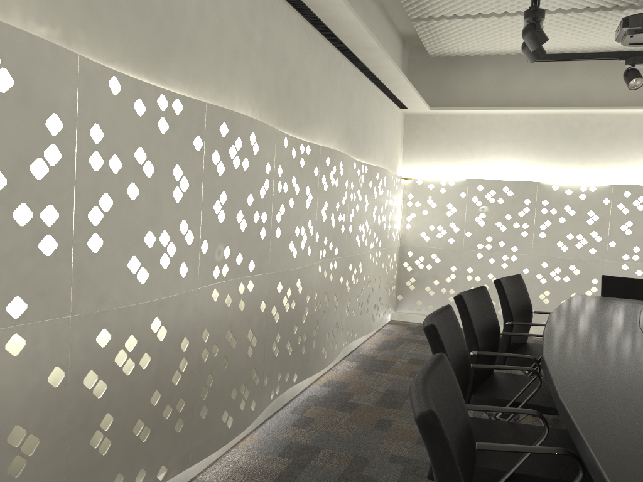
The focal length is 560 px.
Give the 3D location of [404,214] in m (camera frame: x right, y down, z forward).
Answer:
(0.79, -0.25, 5.31)

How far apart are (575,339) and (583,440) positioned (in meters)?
0.99

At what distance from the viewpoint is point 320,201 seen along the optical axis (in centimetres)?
312

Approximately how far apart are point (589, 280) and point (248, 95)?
3703 mm

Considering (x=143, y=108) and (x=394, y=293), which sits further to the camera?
(x=394, y=293)

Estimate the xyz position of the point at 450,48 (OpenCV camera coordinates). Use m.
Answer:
(1.11, -1.66, 4.77)

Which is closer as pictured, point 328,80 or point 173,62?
point 173,62

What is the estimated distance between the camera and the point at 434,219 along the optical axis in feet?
17.1

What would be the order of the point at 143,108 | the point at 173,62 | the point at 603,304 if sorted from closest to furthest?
the point at 143,108 → the point at 173,62 → the point at 603,304

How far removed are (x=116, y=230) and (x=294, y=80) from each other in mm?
1547

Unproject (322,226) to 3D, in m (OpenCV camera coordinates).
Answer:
(0.01, -0.08, 3.20)

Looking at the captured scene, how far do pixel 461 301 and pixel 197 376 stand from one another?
3.43ft

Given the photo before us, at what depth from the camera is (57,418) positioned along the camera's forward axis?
4.57 ft

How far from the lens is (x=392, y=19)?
4.64m

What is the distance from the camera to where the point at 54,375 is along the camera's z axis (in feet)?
4.76

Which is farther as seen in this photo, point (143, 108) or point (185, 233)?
point (185, 233)

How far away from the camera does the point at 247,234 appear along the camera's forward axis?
2317 mm

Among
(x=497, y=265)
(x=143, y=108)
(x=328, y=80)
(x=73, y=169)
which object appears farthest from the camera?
(x=497, y=265)

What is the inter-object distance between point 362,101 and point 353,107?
223 millimetres

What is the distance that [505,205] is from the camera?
16.4ft

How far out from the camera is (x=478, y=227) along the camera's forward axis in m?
5.09

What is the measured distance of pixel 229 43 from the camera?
2166mm

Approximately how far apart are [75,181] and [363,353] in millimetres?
3109
